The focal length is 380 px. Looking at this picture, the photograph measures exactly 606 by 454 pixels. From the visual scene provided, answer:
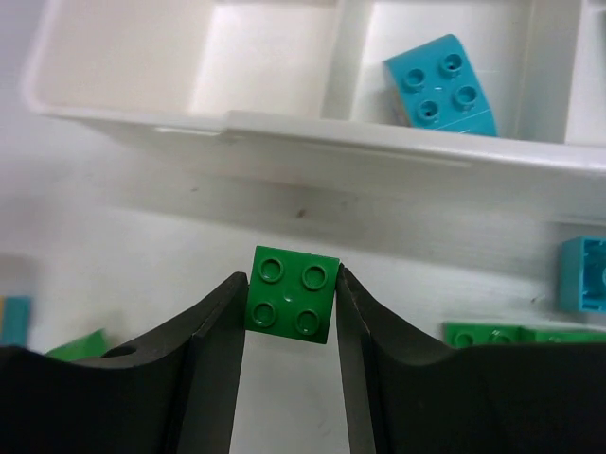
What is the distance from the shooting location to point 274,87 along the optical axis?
8.92 inches

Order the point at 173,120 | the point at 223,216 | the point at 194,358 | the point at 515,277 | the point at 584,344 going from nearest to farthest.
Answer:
1. the point at 584,344
2. the point at 194,358
3. the point at 173,120
4. the point at 515,277
5. the point at 223,216

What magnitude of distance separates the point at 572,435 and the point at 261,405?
19.1 centimetres

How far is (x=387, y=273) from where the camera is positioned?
0.19 metres

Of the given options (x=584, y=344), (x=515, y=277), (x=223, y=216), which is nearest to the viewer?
(x=584, y=344)

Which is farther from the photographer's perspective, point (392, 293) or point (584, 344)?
point (392, 293)

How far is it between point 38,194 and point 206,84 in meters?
0.14

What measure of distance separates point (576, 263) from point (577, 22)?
0.09 m

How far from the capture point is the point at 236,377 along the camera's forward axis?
0.379 ft

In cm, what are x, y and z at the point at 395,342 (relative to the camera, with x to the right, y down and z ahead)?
(1.9, 2.3, 7.7)

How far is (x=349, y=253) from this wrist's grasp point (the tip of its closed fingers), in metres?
0.06

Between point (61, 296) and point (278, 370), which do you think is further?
point (61, 296)

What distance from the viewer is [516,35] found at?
0.638 ft

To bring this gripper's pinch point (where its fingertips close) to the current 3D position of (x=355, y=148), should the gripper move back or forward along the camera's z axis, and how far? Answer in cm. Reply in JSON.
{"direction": "back", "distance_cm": 3.5}

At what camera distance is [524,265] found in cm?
18.0

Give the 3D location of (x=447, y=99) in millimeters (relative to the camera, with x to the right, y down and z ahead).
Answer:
(60, -55, 156)

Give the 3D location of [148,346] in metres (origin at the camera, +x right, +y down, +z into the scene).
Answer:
(-0.032, 0.024, 0.076)

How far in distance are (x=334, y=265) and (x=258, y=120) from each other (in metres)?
0.06

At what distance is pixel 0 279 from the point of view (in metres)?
0.25

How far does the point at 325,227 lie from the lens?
0.21 meters

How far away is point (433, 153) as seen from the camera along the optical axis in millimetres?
106

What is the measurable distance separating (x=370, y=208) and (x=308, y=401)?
106mm

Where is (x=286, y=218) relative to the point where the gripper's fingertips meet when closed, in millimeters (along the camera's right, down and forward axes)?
(-5, -26, 63)

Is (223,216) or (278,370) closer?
(278,370)

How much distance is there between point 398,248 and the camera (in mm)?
195

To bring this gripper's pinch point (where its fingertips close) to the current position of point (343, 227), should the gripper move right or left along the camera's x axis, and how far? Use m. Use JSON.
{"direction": "right", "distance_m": 0.026}

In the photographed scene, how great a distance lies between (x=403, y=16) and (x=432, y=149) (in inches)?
5.82
